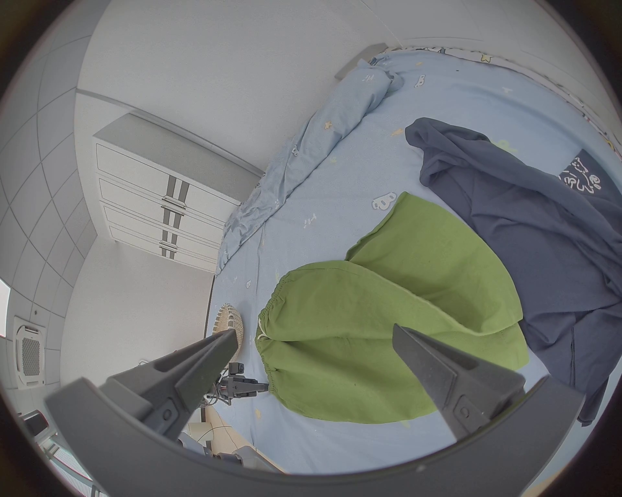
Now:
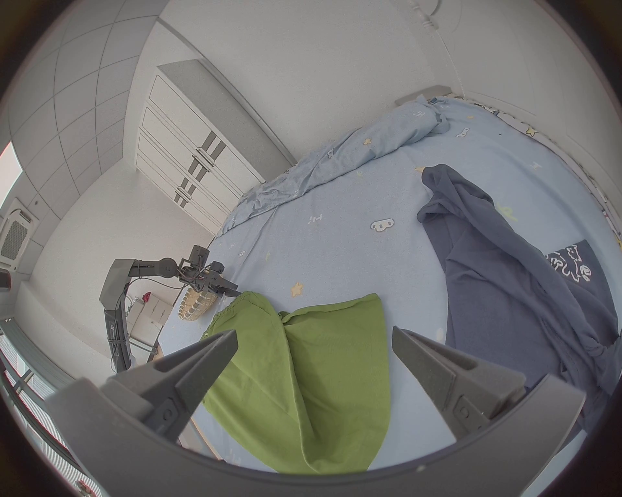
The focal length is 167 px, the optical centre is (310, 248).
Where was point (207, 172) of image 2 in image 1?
[181, 216]
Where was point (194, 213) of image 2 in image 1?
[186, 259]
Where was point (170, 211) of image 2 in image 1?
[162, 267]
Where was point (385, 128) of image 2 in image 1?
[340, 105]
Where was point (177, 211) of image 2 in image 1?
[168, 264]
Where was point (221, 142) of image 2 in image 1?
[183, 182]
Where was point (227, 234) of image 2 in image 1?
[226, 268]
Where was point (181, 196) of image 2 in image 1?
[167, 249]
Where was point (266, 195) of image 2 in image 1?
[248, 216]
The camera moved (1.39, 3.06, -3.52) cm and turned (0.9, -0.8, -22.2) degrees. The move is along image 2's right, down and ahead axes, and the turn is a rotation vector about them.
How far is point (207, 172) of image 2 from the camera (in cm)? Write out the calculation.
Same point in image 1: (181, 216)
Lens distortion: too large to triangulate
Depth ~ 142.9 cm
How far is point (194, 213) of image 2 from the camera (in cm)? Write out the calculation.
Same point in image 1: (186, 259)
Lens distortion: too large to triangulate
Depth ~ 204.2 cm
